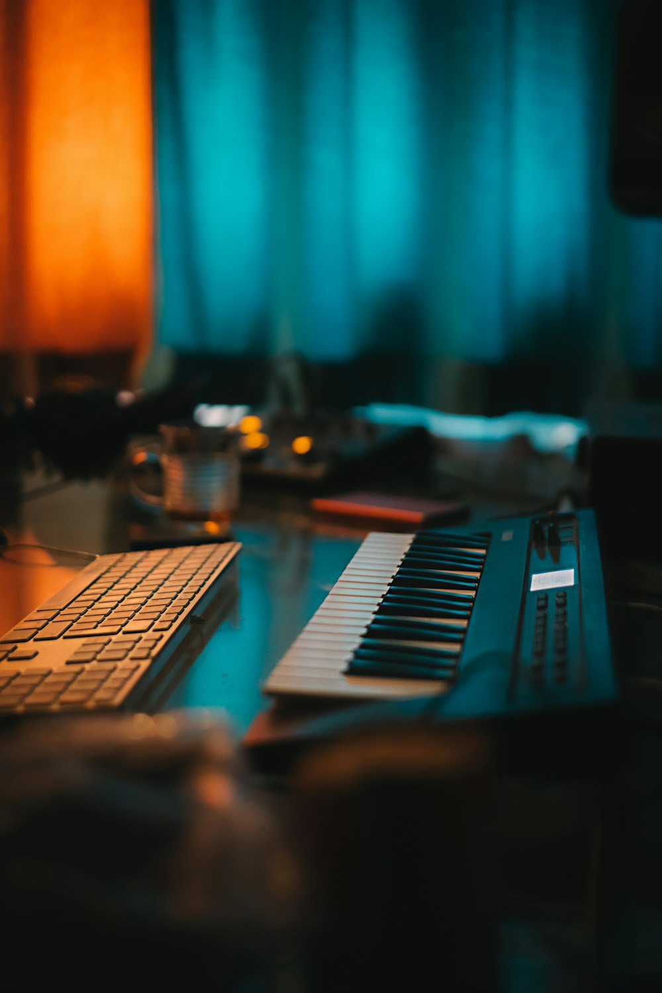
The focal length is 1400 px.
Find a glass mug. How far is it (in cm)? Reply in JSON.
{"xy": [192, 472], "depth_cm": 145.9}
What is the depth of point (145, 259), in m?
1.96
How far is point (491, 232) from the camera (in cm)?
172.7
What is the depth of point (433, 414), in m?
1.79
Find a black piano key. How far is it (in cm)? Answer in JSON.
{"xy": [397, 670], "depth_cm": 99.8}
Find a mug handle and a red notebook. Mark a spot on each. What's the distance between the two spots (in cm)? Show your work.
Mug handle: pixel (133, 484), depth ≈ 152.4 cm
Red notebook: pixel (390, 510), depth ≈ 146.5 cm
Difference across the image ≈ 27.8 cm
Depth difference = 152.4 - 146.5 = 5.9 cm
Total distance = √(difference across the image² + depth difference²) = √(27.8² + 5.9²) = 28.4 cm
